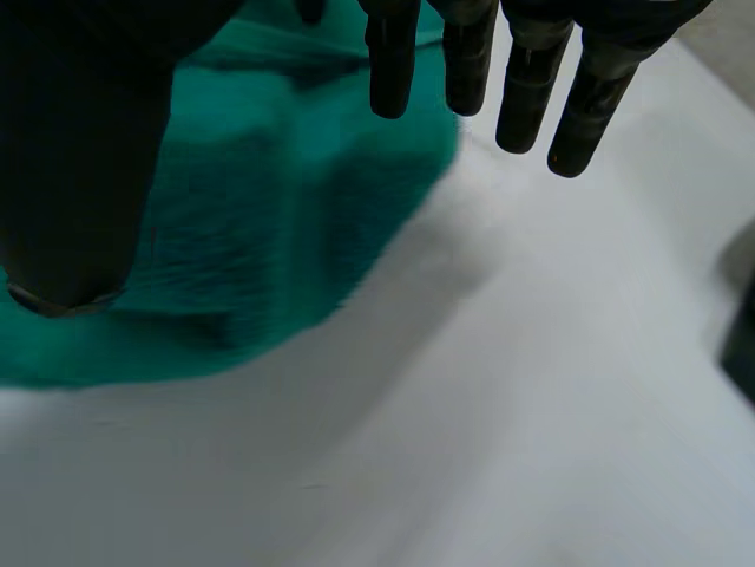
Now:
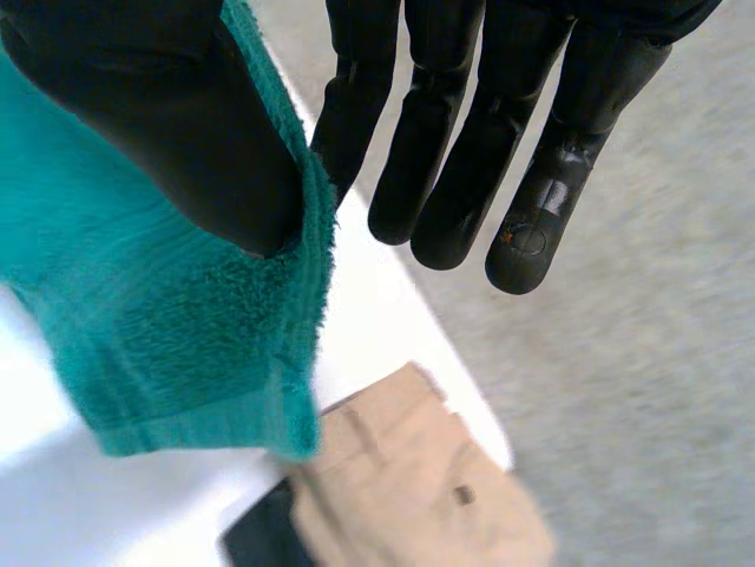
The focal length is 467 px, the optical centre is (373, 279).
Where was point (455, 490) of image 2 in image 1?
out of view
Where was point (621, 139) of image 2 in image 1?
out of view
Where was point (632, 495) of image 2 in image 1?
out of view
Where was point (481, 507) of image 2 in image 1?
out of view
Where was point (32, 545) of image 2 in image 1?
[558, 358]
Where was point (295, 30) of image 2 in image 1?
out of view
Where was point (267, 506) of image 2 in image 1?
[745, 329]
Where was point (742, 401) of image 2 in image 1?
out of view
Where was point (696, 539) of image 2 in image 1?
out of view
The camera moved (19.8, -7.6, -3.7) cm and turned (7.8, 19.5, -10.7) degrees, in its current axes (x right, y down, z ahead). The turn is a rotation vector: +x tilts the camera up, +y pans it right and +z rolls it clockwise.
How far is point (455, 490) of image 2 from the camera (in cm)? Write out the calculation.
Match in image 1: out of view, so can't triangulate
Estimated depth ~ 39.0 cm
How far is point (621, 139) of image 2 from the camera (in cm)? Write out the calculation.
Match in image 1: out of view, so can't triangulate
Estimated depth ~ 57.7 cm
